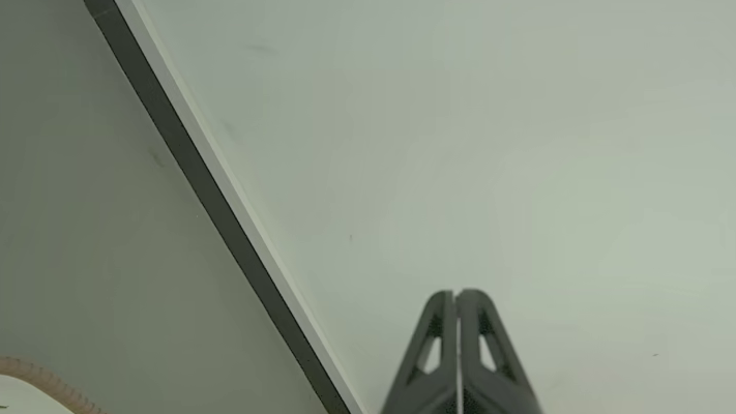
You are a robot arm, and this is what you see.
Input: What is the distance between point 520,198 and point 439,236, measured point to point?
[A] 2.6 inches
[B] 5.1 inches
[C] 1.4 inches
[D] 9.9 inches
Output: [B] 5.1 inches
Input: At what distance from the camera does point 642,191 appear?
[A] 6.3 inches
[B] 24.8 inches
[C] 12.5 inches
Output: [B] 24.8 inches
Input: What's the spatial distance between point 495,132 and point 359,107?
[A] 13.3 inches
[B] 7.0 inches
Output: [B] 7.0 inches
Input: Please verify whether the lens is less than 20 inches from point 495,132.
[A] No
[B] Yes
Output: [A] No
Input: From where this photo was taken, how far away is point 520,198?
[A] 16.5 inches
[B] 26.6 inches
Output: [B] 26.6 inches
